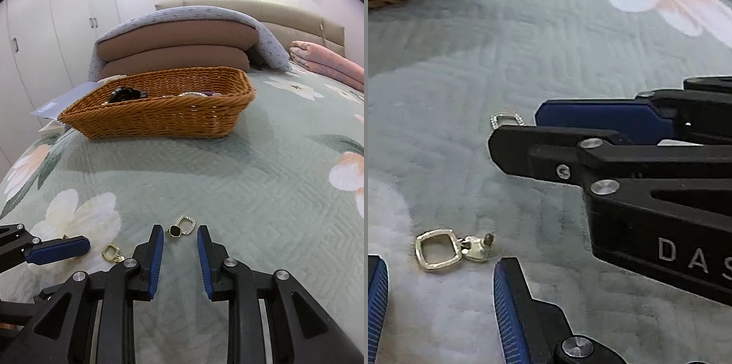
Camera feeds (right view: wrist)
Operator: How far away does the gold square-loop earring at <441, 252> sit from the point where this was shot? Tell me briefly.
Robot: Looks like 13.1 cm.
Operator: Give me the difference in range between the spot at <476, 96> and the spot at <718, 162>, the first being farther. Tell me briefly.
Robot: Something like 8.5 cm.
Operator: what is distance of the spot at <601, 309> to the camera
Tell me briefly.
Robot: 13.4 cm, roughly.
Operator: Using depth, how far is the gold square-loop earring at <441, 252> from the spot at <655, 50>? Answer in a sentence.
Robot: I get 19.6 cm.
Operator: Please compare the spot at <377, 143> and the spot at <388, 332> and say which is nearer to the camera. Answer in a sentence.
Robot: The spot at <388, 332> is closer to the camera.
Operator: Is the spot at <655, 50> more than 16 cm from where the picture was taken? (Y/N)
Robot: Y
